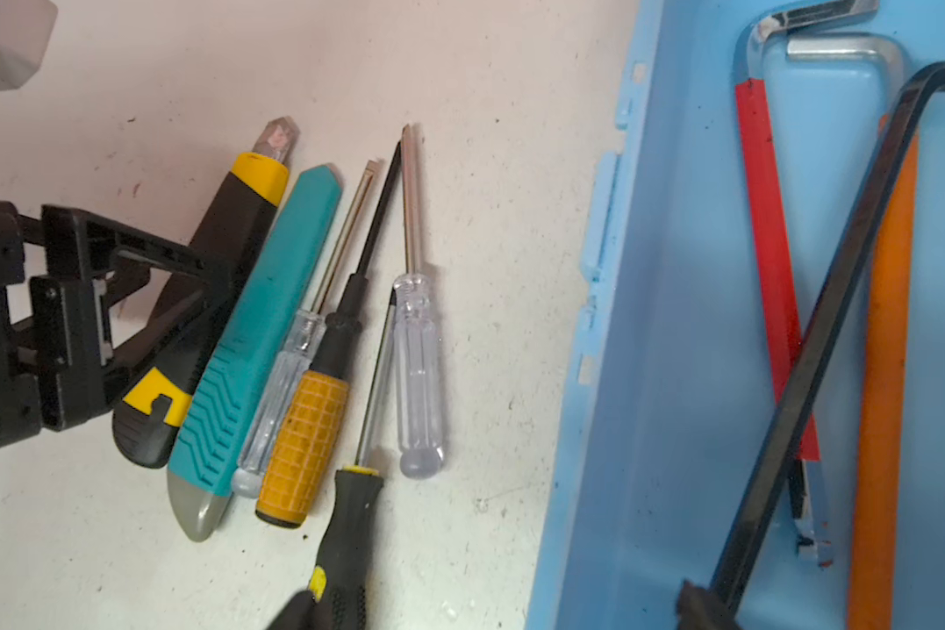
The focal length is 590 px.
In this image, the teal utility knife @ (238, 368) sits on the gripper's left.
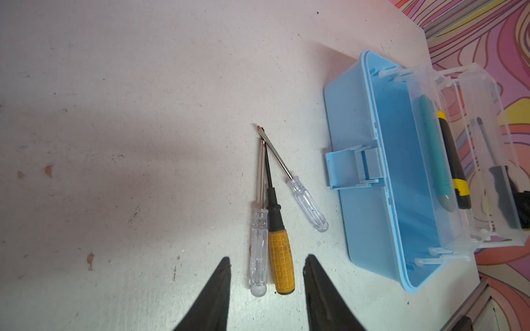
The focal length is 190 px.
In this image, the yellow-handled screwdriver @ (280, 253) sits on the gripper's right.
